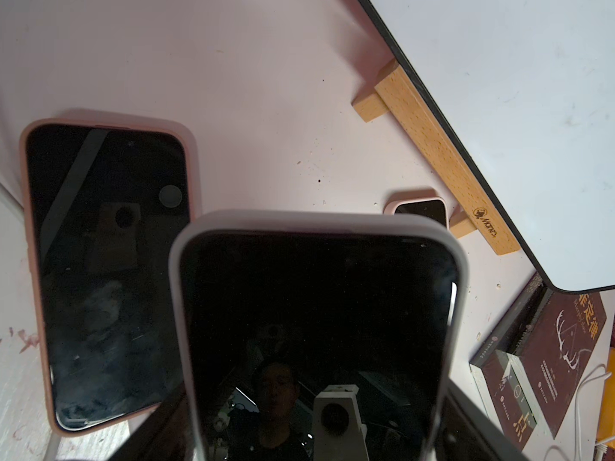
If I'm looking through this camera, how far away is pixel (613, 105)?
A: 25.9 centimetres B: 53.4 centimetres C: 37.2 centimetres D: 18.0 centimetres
D: 18.0 centimetres

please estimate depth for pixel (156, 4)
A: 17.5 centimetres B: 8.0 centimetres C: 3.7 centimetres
A: 17.5 centimetres

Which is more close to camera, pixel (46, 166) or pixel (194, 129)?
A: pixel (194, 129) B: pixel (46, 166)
B: pixel (46, 166)

